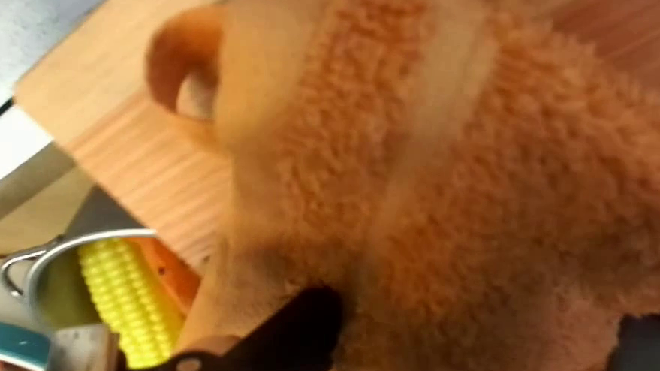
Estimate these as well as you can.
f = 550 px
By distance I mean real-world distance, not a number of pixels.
line length point column 285, row 19 to point column 138, row 366	20.6 cm
line length point column 607, row 28 to point column 16, row 90	12.4 cm
line length point column 269, row 117 to point column 441, row 99	3.5 cm
estimated depth of point column 269, row 117	11.3 cm
viewer distance to point column 441, row 99	10.4 cm
point column 16, row 90 compared to point column 285, row 19, nearer	Point column 285, row 19
nearer the camera, point column 607, row 28 or point column 138, row 366	Point column 607, row 28
